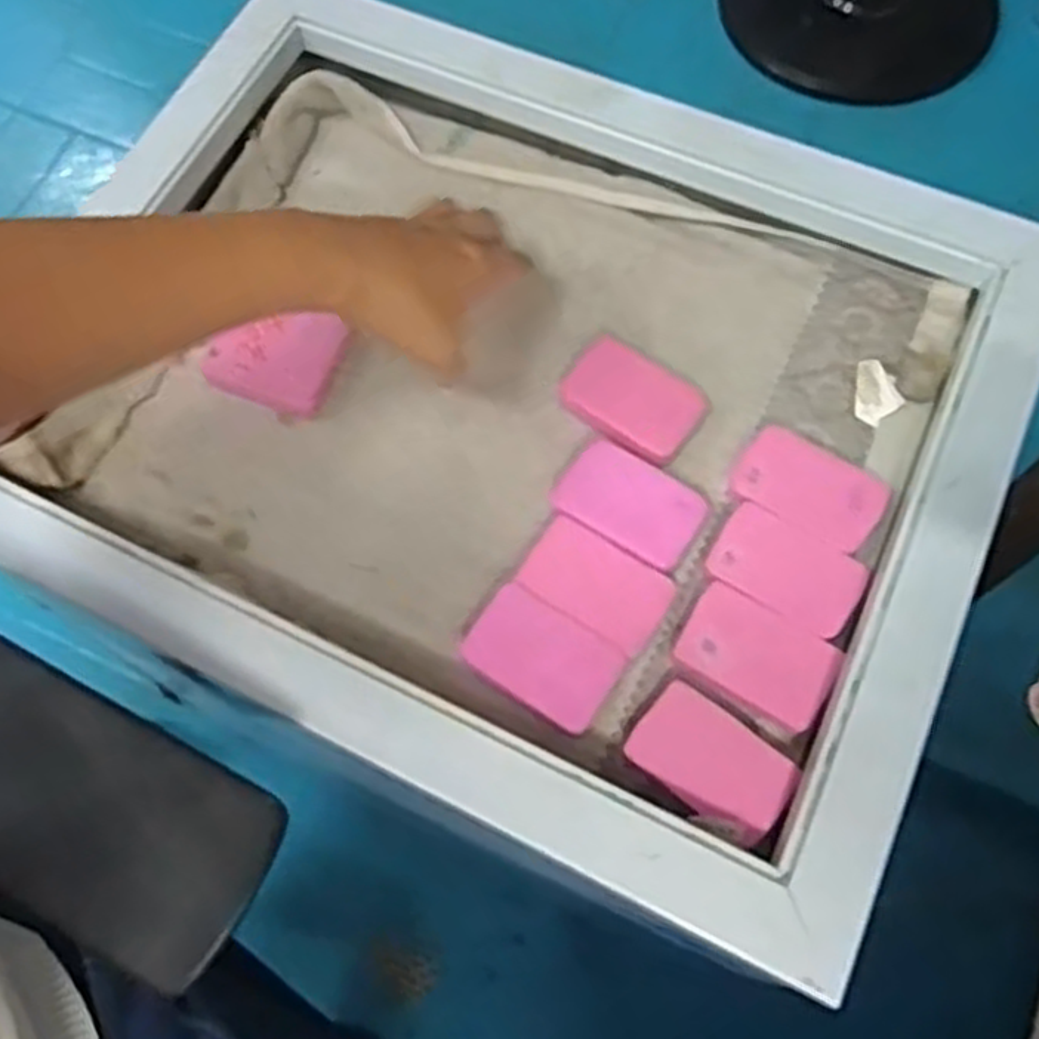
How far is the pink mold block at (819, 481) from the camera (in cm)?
51.1
